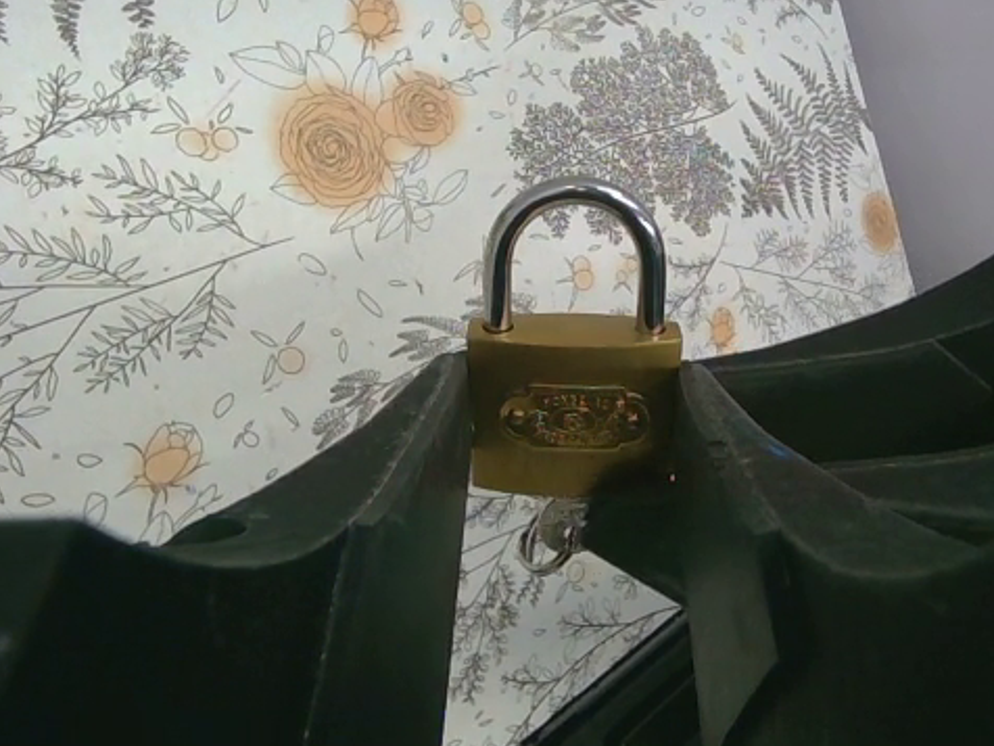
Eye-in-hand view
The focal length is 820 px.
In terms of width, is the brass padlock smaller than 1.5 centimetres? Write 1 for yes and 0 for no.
0
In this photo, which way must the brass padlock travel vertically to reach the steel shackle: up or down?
up
